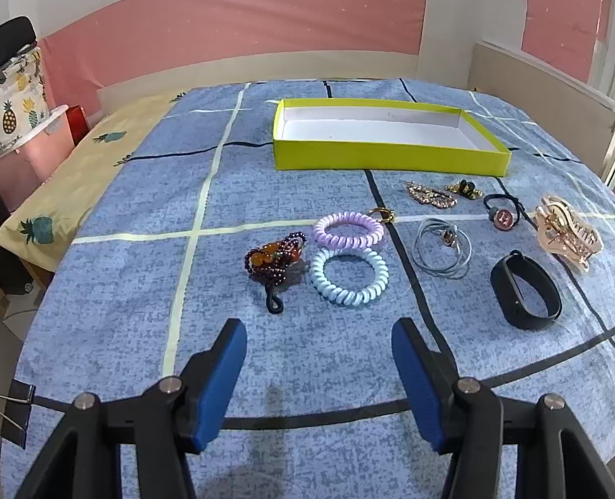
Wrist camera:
Operator: How far is pixel [369, 22] from where the picture was taken?
Robot: 1148 millimetres
Operator: How far back from the lens is pixel [383, 17]?
Robot: 1126 millimetres
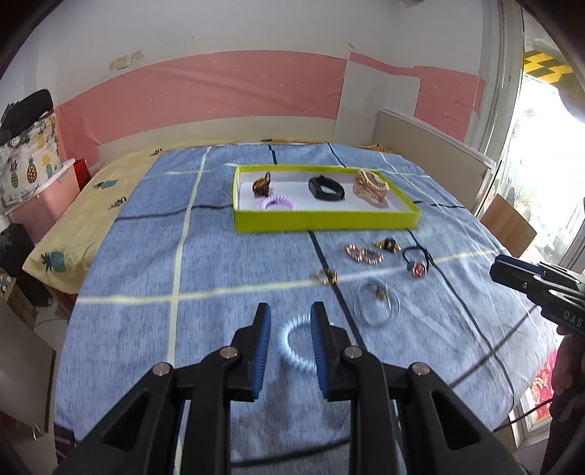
Operator: How far is pixel [262, 222] from where the picture was taken?
Robot: 266 millimetres
Operator: How far back from the lens is pixel [187, 143]?
Robot: 1240 millimetres
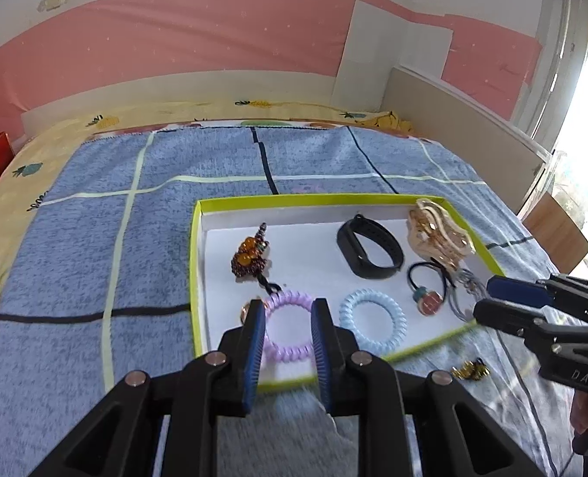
Operator: How far is pixel [296, 457] from where the picture was taken?
Robot: 114 millimetres
Operator: How far back from the lens is pixel [225, 111]?
Robot: 1090 millimetres
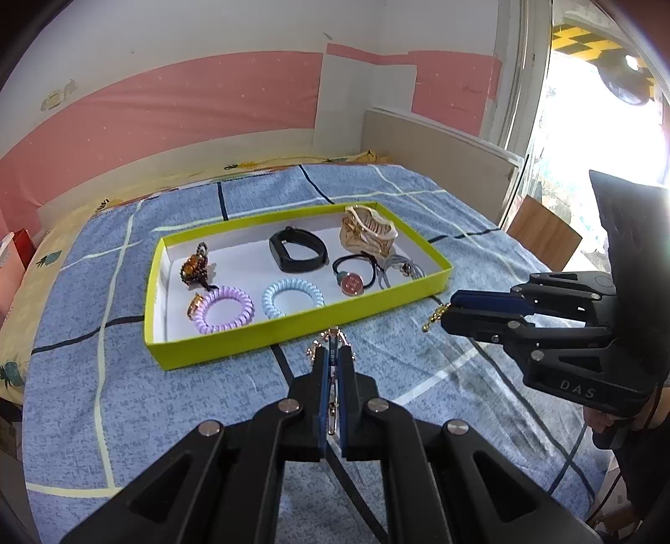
Operator: How far is pixel [373, 472] from where the picture was taken?
Robot: 128 millimetres
Operator: How far back from the lens is pixel [405, 154]?
Robot: 1098 millimetres
